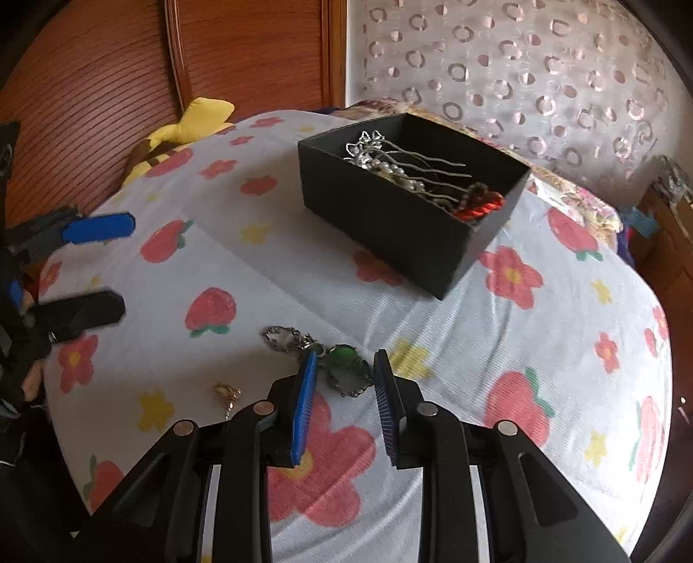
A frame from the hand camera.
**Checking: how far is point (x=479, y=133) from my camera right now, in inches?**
58.5 in.

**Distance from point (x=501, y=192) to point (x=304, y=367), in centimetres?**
19.3 cm.

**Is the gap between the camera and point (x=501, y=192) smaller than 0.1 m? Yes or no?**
No.

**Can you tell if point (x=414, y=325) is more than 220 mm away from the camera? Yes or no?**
No.

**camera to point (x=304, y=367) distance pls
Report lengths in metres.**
0.103 m.

